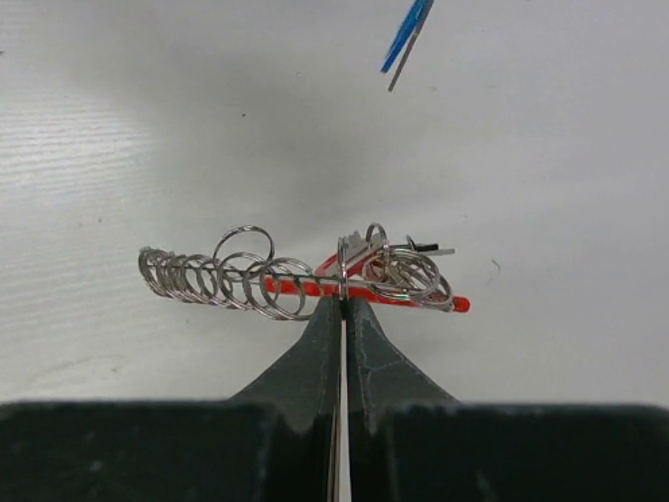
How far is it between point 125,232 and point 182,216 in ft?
0.10

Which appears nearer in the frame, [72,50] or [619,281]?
[72,50]

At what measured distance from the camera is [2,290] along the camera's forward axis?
274 mm

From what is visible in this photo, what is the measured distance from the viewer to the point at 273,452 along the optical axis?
39 millimetres

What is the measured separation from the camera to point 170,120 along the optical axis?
298 millimetres

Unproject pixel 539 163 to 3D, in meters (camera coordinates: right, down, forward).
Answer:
(0.142, -0.061, 0.359)

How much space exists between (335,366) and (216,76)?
253 millimetres

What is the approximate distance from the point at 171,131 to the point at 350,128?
0.11m

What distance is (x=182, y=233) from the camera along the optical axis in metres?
0.30

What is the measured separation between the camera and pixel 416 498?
3.1cm

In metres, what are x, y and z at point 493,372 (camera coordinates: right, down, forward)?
(0.104, 0.079, 0.342)

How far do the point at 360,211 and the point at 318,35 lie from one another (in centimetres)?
11.2

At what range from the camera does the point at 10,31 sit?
0.28m

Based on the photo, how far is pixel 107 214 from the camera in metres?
0.29

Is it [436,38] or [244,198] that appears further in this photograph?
[436,38]

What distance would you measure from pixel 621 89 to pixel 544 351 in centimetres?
20.3

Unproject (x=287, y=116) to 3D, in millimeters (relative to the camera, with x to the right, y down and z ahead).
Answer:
(-28, -81, 315)

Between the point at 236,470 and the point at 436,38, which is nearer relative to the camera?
the point at 236,470

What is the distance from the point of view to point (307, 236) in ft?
1.03

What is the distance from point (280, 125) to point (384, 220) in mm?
85

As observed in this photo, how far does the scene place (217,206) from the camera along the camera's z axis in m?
0.30

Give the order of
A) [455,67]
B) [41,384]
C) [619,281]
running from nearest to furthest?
[41,384], [455,67], [619,281]

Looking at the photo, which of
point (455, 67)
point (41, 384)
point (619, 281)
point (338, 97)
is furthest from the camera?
point (619, 281)
